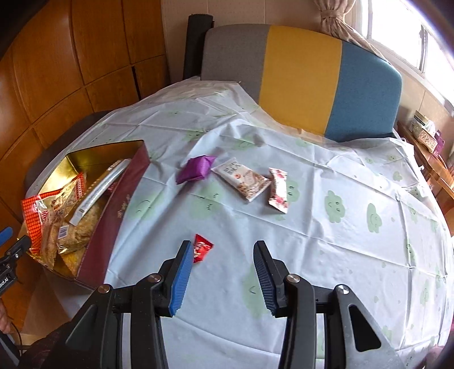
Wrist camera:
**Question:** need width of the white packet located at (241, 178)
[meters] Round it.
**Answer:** That'd be about 0.04 m.

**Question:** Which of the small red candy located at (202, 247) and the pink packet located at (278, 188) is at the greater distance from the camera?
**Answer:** The pink packet sits farther back.

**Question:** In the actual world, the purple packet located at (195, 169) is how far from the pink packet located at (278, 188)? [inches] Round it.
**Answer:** Approximately 5 in.

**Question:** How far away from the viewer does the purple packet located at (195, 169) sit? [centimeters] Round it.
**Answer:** Looks like 28 cm.

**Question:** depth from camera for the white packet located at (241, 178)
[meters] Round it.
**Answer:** Approximately 0.28 m.

